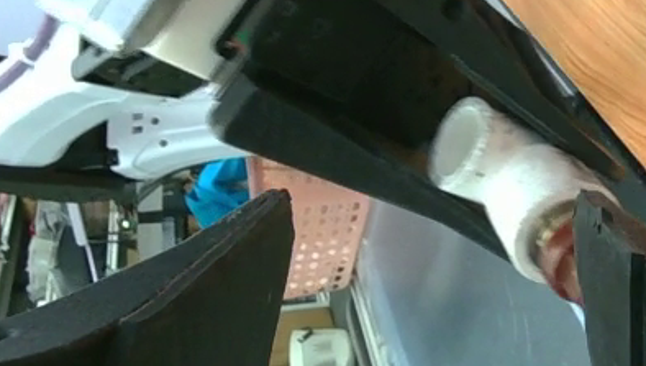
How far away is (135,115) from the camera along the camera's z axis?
554mm

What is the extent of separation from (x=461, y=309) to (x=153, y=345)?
26.56 inches

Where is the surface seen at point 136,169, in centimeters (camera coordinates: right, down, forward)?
(-13.5, -1.2, 56.6)

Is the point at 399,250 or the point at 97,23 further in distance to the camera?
the point at 399,250

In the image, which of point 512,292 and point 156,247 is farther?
point 156,247

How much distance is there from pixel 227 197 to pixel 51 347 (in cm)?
100.8

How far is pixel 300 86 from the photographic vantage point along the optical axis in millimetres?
241

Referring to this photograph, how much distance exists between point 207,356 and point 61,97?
1.180ft

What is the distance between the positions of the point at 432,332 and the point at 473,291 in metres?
0.128

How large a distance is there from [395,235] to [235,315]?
0.825 metres

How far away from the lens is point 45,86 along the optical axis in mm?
432

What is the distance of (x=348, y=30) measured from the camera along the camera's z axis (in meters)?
0.235

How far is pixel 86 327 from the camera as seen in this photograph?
0.273 ft

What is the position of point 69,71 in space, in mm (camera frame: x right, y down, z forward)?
(-130, -60, 396)

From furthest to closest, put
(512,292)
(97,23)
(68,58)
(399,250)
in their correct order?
1. (399,250)
2. (512,292)
3. (68,58)
4. (97,23)

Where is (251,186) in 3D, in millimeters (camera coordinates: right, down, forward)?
(-85, 2, 940)

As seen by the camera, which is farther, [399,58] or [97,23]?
[399,58]

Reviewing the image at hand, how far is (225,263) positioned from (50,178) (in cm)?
46.9

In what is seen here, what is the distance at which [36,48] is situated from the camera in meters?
0.449

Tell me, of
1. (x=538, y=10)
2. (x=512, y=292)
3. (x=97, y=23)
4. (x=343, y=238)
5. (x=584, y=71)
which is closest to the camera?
(x=97, y=23)

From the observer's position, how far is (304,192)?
0.974m

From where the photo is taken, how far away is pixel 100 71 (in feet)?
1.192

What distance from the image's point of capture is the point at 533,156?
0.726 feet
